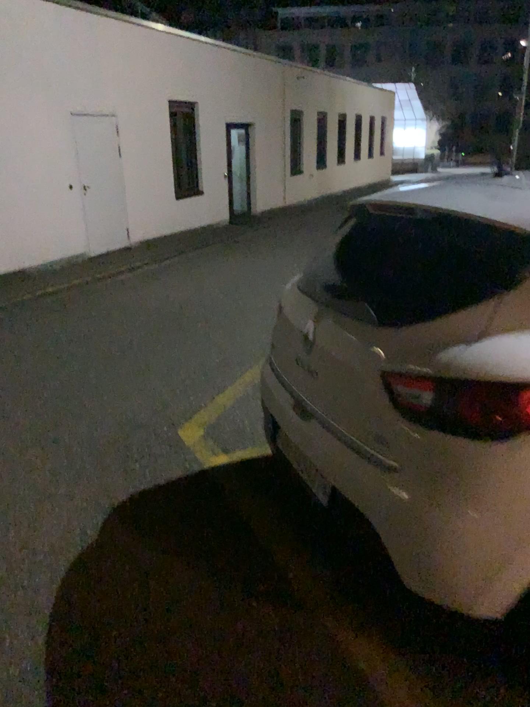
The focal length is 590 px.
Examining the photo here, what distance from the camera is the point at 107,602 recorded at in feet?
6.98

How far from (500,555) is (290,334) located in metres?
1.15

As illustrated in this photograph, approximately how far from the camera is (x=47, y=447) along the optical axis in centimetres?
337

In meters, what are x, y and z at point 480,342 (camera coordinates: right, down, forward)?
(0.54, -0.01, 1.47)

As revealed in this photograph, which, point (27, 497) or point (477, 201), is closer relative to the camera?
point (477, 201)

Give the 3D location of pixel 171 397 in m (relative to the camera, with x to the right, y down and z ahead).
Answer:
(-0.63, 0.35, 4.01)

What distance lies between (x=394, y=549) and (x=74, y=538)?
5.03 feet

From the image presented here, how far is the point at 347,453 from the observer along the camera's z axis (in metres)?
1.75

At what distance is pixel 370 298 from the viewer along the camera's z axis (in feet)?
5.89

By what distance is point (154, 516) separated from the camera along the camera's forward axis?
8.71ft

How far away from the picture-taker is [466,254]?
1644 millimetres

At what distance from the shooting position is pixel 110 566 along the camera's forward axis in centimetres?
232

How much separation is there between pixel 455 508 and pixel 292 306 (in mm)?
1045

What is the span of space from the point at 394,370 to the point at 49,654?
4.71ft

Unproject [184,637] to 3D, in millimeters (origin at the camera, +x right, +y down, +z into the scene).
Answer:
(-262, 968, 1946)

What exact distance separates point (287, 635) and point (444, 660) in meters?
0.50

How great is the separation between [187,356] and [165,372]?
0.39 m

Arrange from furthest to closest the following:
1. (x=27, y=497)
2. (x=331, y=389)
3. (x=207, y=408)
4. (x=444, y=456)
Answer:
(x=207, y=408) → (x=27, y=497) → (x=331, y=389) → (x=444, y=456)

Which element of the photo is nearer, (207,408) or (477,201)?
(477,201)

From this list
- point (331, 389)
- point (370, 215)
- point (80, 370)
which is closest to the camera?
point (331, 389)

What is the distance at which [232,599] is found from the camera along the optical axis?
83.3 inches

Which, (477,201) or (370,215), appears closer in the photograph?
(477,201)

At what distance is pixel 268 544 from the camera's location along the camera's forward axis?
2.42 m
